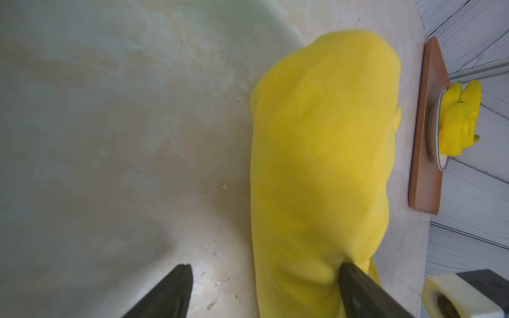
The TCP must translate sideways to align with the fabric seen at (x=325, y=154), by 3.0 cm to the right.
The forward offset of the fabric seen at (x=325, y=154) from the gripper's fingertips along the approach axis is 0.9 cm.
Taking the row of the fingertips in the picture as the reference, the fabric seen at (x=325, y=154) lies above it.
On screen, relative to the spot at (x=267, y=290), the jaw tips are higher.
